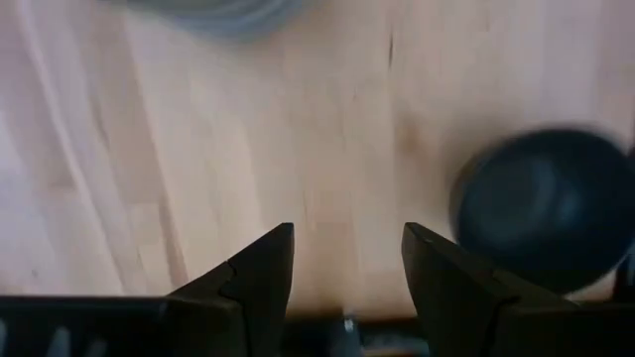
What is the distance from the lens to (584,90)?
30.0cm

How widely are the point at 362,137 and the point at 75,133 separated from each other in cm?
28.7

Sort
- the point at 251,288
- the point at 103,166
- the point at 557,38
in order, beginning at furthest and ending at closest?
1. the point at 103,166
2. the point at 557,38
3. the point at 251,288

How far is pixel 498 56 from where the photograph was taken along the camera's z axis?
0.294m

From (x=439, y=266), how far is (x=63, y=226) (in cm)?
40.7

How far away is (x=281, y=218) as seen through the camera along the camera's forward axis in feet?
1.105

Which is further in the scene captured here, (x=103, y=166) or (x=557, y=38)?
(x=103, y=166)

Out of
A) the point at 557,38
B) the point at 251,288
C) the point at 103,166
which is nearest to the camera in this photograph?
the point at 251,288

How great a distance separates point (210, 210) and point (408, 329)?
0.248 metres

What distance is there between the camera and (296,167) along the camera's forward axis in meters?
0.323

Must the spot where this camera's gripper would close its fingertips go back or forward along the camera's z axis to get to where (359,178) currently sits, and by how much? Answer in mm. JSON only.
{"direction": "forward", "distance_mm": 215}

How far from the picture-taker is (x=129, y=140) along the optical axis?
1.050 ft

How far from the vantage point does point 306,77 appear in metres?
0.302

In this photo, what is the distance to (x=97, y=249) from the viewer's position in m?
0.350

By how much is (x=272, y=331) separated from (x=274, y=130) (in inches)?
9.97

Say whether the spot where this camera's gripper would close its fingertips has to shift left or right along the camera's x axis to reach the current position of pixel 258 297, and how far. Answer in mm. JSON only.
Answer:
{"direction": "left", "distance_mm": 23}

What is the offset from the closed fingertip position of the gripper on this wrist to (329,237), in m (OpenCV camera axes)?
(0.000, 0.040, 0.231)

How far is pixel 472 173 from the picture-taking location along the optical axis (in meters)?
0.305

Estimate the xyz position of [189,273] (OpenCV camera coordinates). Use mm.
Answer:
(-146, 102, 355)

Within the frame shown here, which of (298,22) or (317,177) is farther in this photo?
(317,177)

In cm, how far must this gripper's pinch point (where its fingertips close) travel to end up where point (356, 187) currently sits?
21.9

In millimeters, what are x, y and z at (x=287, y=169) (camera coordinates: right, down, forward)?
(-33, -12, 324)

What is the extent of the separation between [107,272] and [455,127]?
40.3 cm

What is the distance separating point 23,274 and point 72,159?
0.155 meters

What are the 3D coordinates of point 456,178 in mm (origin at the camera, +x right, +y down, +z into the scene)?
(137, -2, 321)

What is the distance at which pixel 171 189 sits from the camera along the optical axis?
1.089 feet
